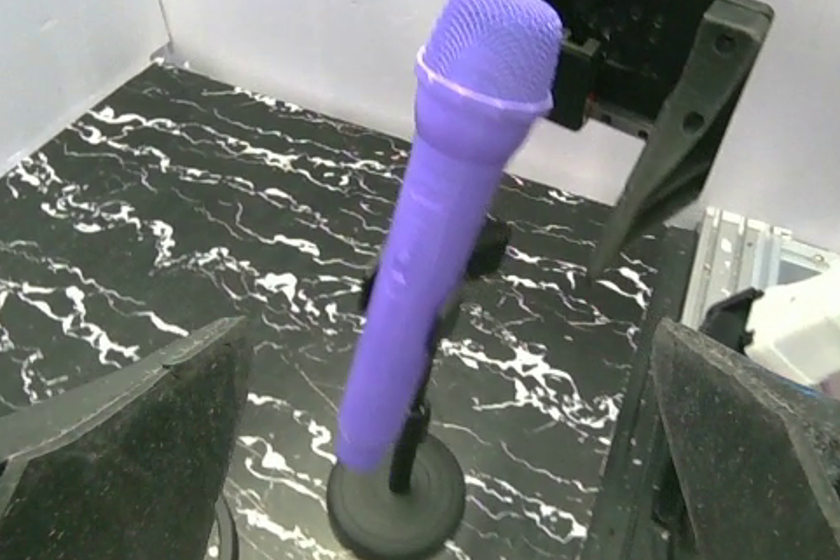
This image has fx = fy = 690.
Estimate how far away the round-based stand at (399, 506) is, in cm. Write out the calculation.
True span ≈ 10.9 cm
Edge pixels: (332, 528), (465, 485)
Apparent span = √((465 − 332)² + (528 − 485)²) = 140 px
Distance from the camera = focal length × true span ÷ apparent span = 690 × 10.9 ÷ 140 = 53.7 cm
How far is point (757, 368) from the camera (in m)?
0.112
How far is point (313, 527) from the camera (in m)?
0.527
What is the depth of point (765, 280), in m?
0.737
